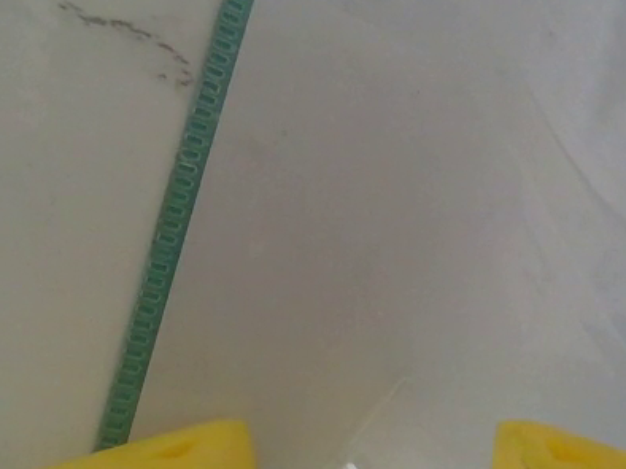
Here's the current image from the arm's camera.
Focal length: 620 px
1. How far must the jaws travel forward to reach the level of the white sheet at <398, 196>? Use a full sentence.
In the gripper's forward direction, the gap from the tips to the white sheet at <398, 196> measures 26 mm.
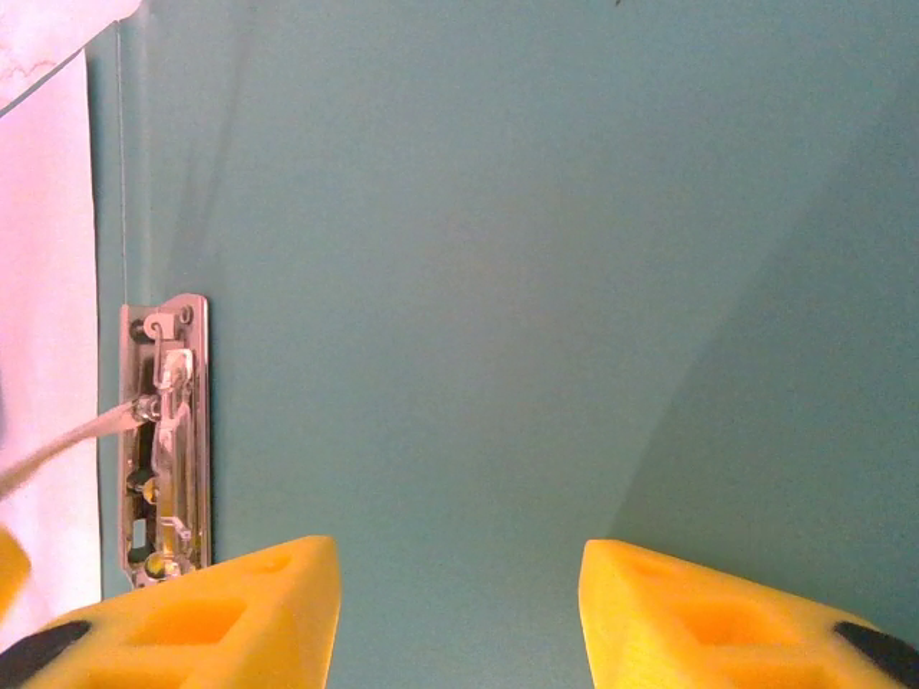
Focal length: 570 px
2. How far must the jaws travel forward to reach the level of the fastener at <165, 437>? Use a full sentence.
In the gripper's forward direction, the gap from the tips to the fastener at <165, 437> measures 64 mm.
